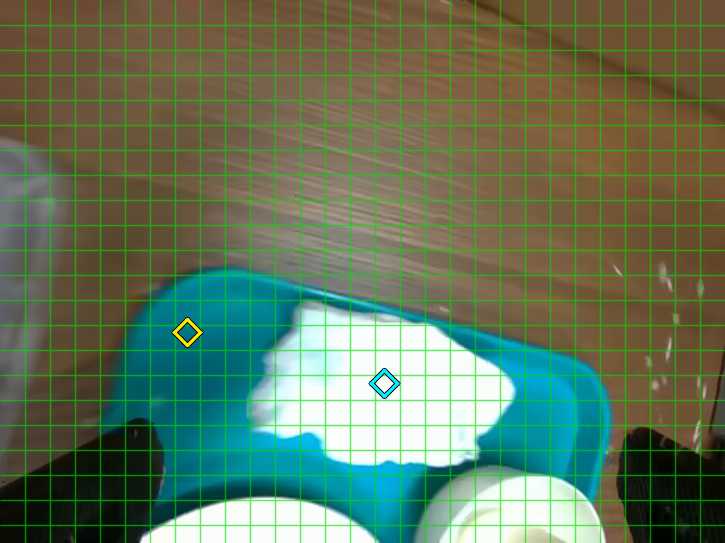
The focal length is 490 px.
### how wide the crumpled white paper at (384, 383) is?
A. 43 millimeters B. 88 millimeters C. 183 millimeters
B. 88 millimeters

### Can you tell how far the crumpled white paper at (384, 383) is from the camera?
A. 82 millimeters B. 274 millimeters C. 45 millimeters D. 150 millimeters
B. 274 millimeters

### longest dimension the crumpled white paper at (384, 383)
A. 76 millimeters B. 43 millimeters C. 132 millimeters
C. 132 millimeters

